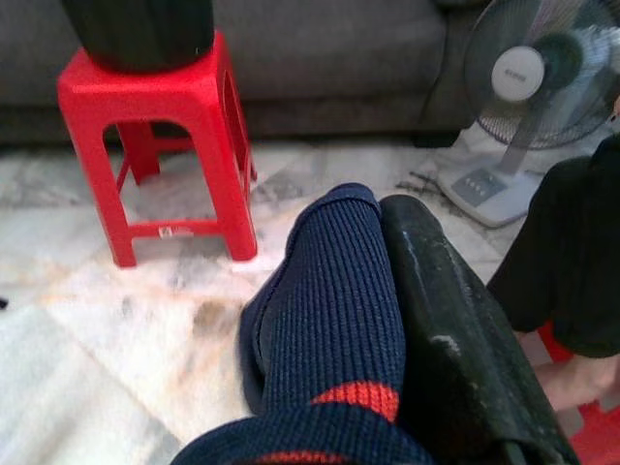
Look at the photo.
Quick one: the point at (368, 61) nearer the lens than the point at (450, 175)? Answer: yes
Need depth of the point at (265, 206) from the camera. Answer in mm. A rough figure will do. Just the number. Answer: 1050
For the point at (505, 325) and the point at (54, 300), which is farther from the camera? Answer: point at (54, 300)
Camera distance of the point at (556, 95), in mm? A rough figure will do. Just the number. Answer: 833
Estimate the distance between the camera and the point at (194, 92). Answer in mm. A rough figure will do. Just the number. Answer: 649
Distance, the point at (450, 175) to the point at (194, 92), in mm? A rough figure will do. Just the number. Answer: 742
For the log: distance between the point at (265, 206) and the point at (54, 300), in mm? A rough figure will do. Just the number. Answer: 527
